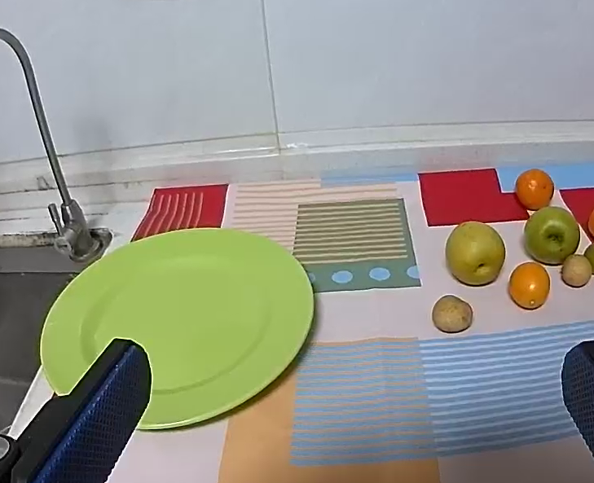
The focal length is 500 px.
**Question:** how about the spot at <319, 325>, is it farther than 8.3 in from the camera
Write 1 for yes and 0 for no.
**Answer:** 1

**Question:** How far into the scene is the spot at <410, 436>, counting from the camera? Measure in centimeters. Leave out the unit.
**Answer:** 28.3

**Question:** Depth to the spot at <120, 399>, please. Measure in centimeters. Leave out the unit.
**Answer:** 9.8

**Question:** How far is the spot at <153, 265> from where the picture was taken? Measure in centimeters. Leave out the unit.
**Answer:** 44.2

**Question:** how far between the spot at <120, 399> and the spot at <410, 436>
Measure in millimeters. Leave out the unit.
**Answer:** 229

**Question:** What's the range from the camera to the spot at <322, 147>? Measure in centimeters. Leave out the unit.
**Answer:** 53.4

